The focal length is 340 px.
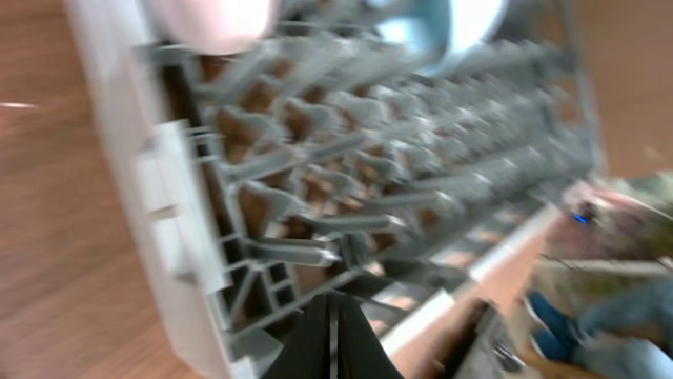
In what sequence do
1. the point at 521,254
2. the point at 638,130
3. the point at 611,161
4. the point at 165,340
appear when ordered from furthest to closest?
the point at 611,161 > the point at 638,130 > the point at 521,254 > the point at 165,340

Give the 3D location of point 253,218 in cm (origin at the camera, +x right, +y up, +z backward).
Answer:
(-5.3, -1.8, -21.8)

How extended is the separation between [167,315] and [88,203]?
0.077 meters

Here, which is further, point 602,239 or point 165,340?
point 602,239

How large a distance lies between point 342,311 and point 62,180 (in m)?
0.185

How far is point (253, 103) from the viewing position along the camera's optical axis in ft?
0.735

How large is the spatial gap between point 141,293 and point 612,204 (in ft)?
8.238

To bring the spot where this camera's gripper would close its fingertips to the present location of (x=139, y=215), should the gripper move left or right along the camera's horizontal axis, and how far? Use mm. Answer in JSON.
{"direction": "left", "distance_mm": 114}

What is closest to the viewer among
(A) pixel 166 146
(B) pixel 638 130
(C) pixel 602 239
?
(A) pixel 166 146

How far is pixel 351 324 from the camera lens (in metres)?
0.073

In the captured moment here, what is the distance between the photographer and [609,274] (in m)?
1.991

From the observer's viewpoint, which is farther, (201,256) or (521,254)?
(521,254)

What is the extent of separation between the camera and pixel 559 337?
156.5 centimetres

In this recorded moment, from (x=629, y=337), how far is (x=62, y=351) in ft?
6.494

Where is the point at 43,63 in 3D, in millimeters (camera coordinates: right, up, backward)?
(-159, 69, -183)

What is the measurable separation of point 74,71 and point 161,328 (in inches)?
6.19

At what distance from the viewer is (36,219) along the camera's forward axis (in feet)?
0.574

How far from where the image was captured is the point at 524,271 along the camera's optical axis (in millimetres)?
483

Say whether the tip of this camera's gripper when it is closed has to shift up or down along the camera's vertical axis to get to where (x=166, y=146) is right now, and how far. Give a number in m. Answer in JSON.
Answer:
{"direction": "up", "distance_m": 0.052}

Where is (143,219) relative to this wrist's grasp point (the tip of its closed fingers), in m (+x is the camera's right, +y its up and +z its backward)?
(-0.109, 0.017, -0.098)

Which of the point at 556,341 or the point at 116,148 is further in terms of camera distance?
the point at 556,341

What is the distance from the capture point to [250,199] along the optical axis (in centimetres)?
21.6

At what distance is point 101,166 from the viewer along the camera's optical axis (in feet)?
0.636

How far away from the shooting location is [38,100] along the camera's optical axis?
0.591ft

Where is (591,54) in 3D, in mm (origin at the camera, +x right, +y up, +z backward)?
(409, 219, -542)

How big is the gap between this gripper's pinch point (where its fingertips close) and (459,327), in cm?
33.5

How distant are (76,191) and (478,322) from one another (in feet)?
1.296
